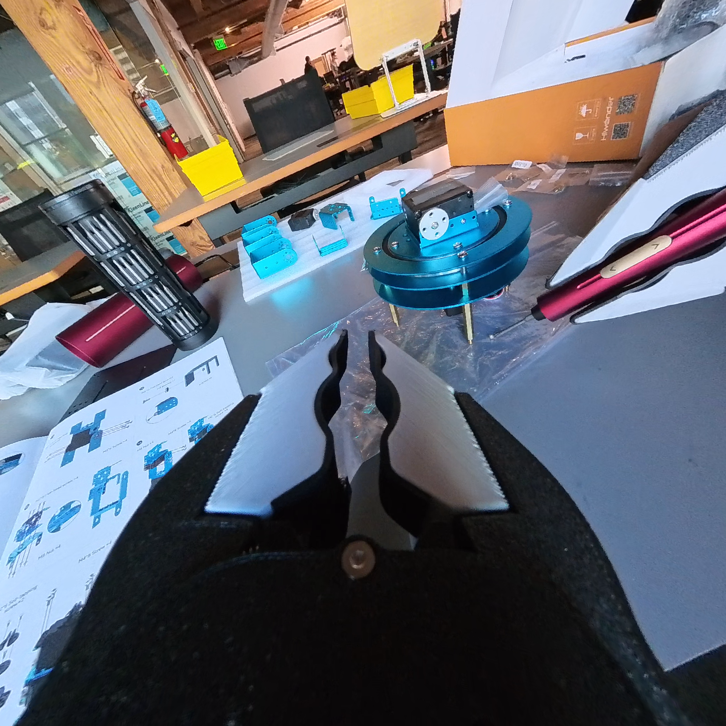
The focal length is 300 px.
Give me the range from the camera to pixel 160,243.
It's roughly 363.8 cm from the lens.
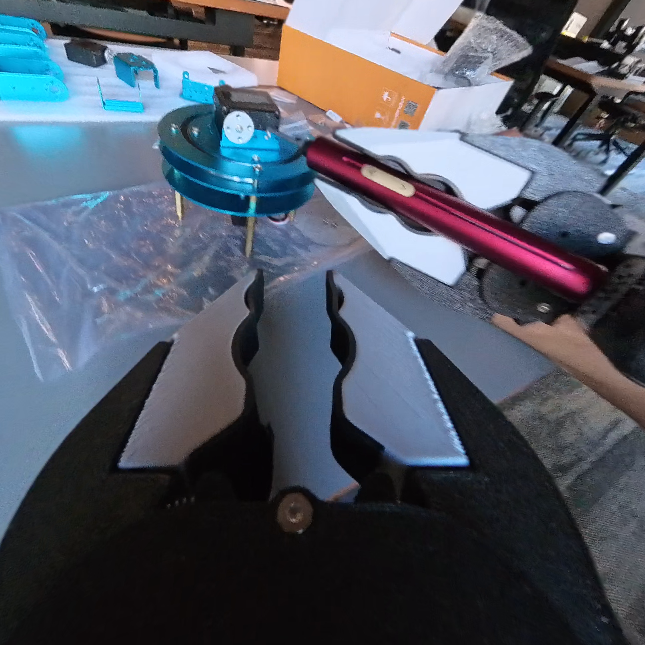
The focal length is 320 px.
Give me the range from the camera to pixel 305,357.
It's roughly 21.5 cm from the lens.
